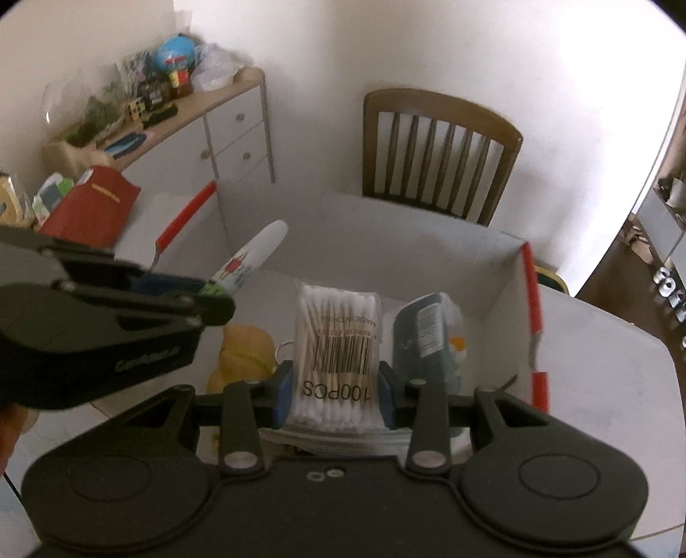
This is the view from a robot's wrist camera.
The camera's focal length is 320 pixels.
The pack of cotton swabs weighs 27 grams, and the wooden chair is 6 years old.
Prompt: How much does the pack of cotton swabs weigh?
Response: The pack of cotton swabs weighs 27 grams.

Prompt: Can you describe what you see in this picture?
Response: A black gripper holds a clear pack of cotton swabs over a white box with other items in it, with a wooden chair and a cluttered cabinet behind.

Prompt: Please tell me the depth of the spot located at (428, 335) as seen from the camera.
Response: About 18.3 cm

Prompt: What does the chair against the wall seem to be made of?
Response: The chair seems to be made of wood.

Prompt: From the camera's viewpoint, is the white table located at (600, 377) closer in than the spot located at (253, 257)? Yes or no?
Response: No

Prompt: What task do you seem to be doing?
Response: Moving cotton swabs into or out of a box.

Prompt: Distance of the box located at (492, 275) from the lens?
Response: About 24.7 cm

